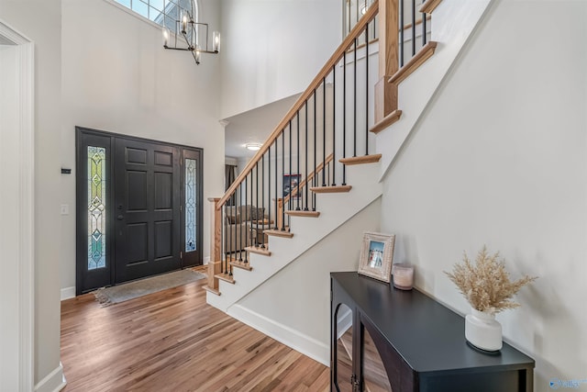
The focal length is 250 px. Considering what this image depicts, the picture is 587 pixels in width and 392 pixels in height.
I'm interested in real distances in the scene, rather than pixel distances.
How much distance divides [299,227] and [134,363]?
1.57 meters

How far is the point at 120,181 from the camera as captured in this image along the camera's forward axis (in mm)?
3391

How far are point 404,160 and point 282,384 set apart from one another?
63.2 inches

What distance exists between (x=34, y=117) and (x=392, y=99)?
80.6 inches

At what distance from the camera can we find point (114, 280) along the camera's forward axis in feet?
10.9

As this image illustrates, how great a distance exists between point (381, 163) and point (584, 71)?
0.99m

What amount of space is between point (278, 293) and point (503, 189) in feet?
5.87

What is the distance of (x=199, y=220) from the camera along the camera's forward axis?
4305 millimetres

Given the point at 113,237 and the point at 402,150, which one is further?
the point at 113,237

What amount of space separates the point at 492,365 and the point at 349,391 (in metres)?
0.72

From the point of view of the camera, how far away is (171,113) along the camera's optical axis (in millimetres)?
3965

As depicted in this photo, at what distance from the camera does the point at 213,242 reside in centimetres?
281

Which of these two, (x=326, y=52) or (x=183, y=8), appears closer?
(x=326, y=52)

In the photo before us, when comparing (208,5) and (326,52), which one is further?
(208,5)

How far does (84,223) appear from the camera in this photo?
120 inches

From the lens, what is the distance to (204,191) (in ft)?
14.3

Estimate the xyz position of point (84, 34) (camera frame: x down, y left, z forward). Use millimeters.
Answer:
(-2007, 2594, 3086)

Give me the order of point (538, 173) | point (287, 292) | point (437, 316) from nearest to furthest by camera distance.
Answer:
1. point (538, 173)
2. point (437, 316)
3. point (287, 292)

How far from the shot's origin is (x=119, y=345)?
2.03m

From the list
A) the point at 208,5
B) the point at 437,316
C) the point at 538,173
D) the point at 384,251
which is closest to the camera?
the point at 538,173

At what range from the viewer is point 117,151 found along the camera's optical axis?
3.35 m

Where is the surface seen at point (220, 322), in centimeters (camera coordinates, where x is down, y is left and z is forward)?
(123, 71, 240)

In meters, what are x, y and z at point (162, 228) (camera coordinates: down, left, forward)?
(0.50, 2.02, 3.84)
